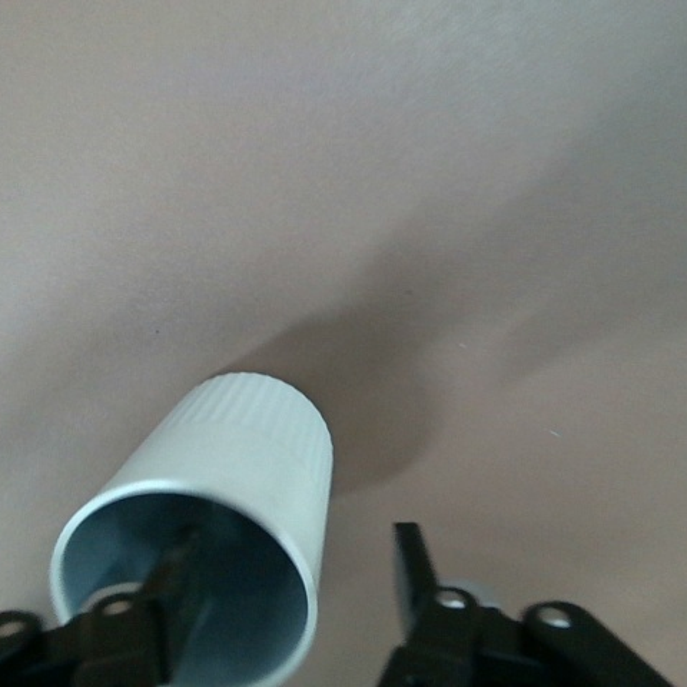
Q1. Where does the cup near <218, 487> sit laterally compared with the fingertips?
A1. left by 21 mm

